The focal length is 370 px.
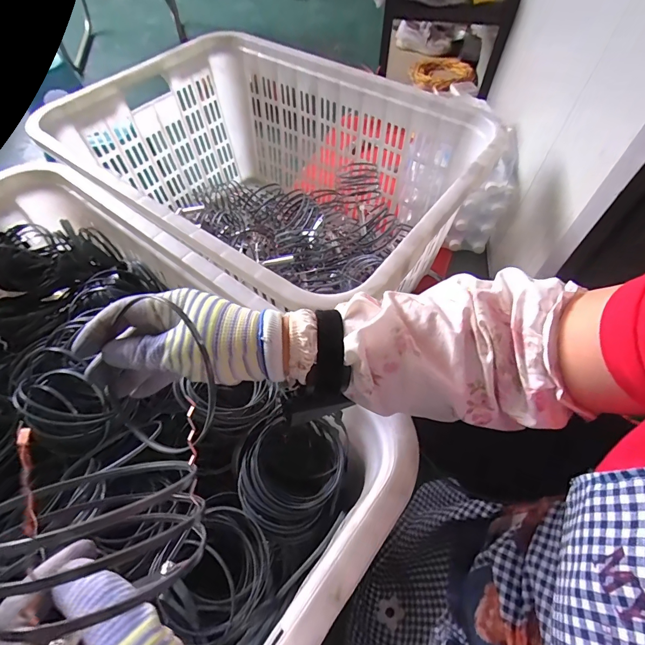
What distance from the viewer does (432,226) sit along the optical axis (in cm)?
55.6

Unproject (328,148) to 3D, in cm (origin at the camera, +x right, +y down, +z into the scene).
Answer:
(1.7, -47.0, 98.8)

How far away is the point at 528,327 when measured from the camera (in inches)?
10.64

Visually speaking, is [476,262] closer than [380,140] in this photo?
No

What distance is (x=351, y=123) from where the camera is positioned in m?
0.881

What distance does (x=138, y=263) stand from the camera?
0.626 meters

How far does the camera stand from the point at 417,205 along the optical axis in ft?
2.978

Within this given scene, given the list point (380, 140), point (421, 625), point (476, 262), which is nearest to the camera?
point (421, 625)

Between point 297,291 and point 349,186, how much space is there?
22.98 inches

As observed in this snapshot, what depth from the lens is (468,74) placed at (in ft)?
4.801

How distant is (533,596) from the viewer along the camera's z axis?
30.5 cm

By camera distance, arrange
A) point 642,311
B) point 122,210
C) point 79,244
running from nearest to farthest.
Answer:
point 642,311
point 122,210
point 79,244

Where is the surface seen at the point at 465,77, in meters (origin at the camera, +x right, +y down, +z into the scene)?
(0.572, -0.977, 1.462)

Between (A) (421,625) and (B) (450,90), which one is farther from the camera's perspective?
(B) (450,90)

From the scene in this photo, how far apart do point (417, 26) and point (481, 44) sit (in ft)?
0.856

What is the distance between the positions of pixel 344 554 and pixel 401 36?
1893 mm

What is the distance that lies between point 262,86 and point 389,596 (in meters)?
1.128

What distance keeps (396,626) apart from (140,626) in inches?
17.73

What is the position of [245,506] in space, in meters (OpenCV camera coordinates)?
(-0.093, 0.221, 0.441)

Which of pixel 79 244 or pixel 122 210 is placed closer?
pixel 122 210

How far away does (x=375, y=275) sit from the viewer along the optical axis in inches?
20.10

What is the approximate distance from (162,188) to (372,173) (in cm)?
57.6

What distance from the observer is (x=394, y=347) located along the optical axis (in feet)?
0.927
